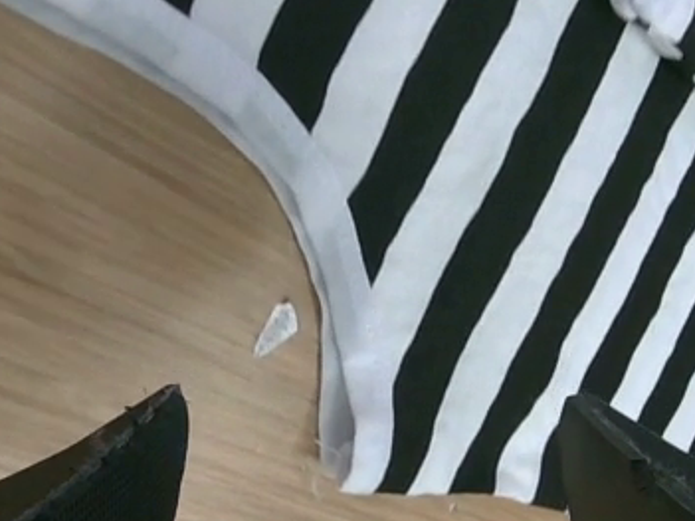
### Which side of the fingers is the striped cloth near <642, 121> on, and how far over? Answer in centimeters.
The side offset from the fingertips to the striped cloth near <642, 121> works out to 8.4 centimeters to the right.

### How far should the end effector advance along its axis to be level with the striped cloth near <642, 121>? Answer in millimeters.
The along-axis distance from the fingertips to the striped cloth near <642, 121> works out to 125 millimeters.

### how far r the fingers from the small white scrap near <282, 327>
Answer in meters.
The small white scrap near <282, 327> lies roughly 0.065 meters from the fingertips.

